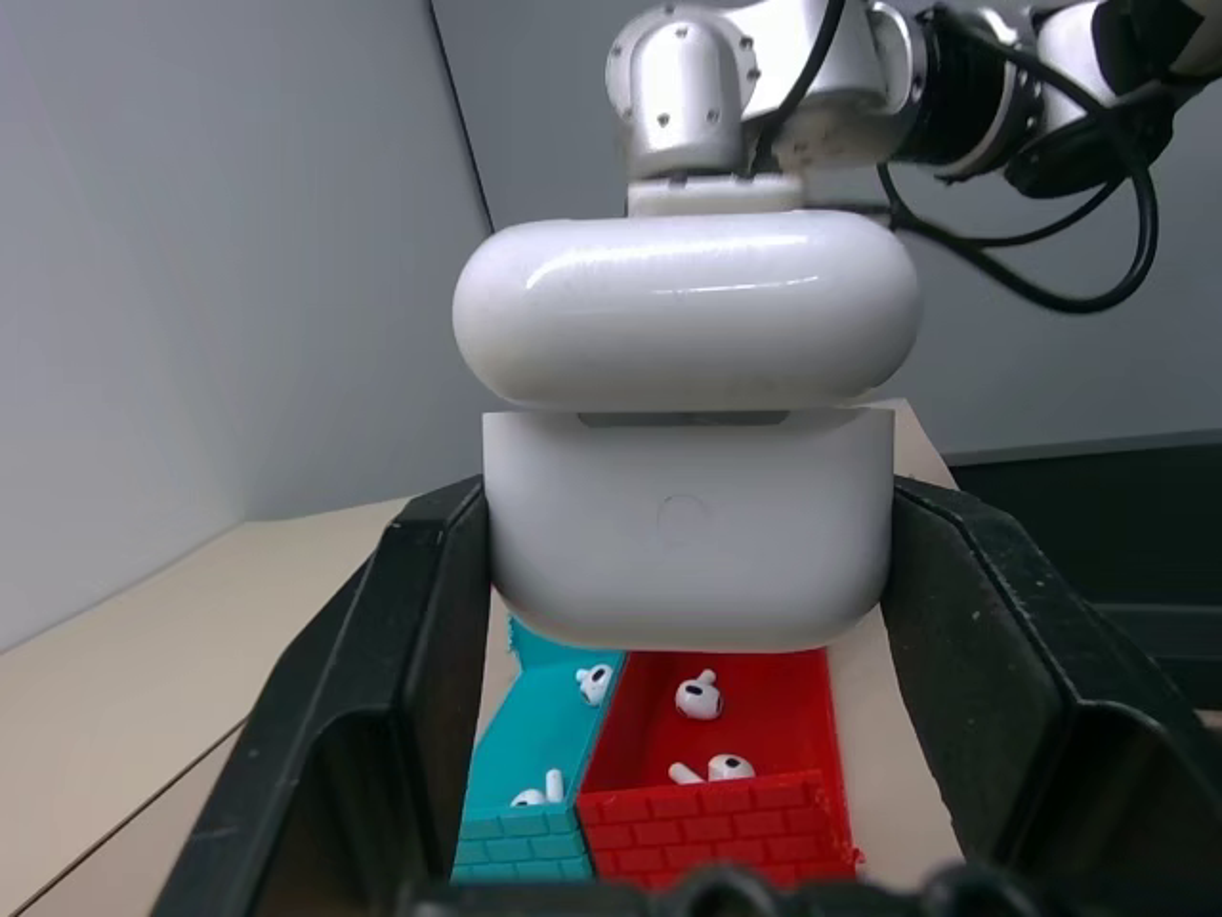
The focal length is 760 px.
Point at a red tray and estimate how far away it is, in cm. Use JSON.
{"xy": [778, 822], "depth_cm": 19.5}
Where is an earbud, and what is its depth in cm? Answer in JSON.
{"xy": [697, 698], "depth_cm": 28.4}
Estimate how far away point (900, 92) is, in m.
0.311
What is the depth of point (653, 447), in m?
0.087
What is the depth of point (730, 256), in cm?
7.4
